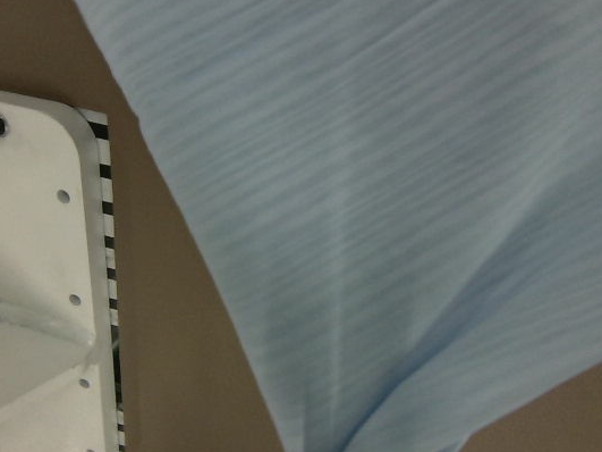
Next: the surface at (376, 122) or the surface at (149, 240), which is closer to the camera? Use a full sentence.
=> Weighing the surface at (376, 122) against the surface at (149, 240) for camera distance, the nearer is the surface at (376, 122).
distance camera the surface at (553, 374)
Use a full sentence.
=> In this image, the depth of the surface at (553, 374) is roughly 8.4 in.
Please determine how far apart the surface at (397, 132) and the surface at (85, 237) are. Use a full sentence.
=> A straight line from the surface at (397, 132) to the surface at (85, 237) would be 6.1 in long.
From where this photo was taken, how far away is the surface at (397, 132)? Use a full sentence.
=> From the lens, the surface at (397, 132) is about 7.7 in away.
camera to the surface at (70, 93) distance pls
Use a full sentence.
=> The estimated depth of the surface at (70, 93) from the camera is 9.0 in.
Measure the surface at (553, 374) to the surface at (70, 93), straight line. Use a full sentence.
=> From the surface at (553, 374) to the surface at (70, 93) it is 9.2 in.
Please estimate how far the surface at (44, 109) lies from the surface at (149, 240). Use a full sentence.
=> Taking depth into account, the surface at (44, 109) and the surface at (149, 240) are 3.0 in apart.
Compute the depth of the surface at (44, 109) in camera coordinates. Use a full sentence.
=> By my estimate, the surface at (44, 109) is 8.8 in from the camera.
